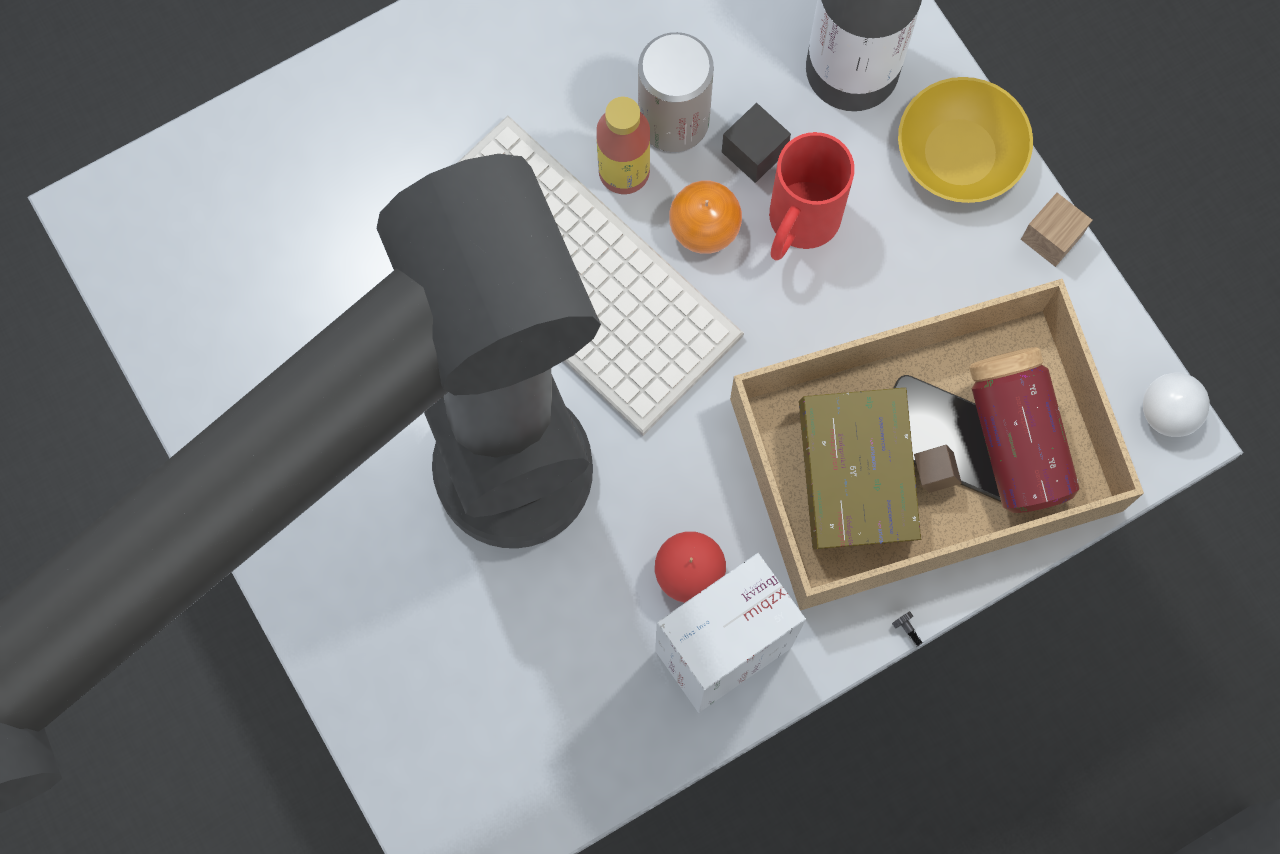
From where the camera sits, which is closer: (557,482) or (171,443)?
(557,482)

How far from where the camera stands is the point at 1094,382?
1.70m

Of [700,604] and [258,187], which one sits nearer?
[700,604]

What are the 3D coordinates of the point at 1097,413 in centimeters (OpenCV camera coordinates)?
(39.7, -1.2, 171.4)

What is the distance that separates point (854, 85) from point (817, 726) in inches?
33.29

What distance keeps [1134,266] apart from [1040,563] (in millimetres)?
831

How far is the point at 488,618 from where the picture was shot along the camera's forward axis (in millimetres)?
1720

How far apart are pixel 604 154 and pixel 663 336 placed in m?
0.17

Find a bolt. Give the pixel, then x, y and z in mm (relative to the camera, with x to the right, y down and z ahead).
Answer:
[908, 627], at (232, 173, 1704)

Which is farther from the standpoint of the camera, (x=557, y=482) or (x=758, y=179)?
(x=758, y=179)

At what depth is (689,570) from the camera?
1673 mm

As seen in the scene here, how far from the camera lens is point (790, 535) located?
5.451 feet

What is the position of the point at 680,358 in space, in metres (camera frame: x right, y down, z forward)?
(0.036, -0.061, 1.760)

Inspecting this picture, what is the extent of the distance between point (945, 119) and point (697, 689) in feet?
1.97

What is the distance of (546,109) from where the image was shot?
1.84 meters

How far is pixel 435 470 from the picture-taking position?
5.635 ft

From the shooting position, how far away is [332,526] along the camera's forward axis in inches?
68.52

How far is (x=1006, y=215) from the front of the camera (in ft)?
5.94

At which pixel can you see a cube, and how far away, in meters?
(937,468), 1.705 meters
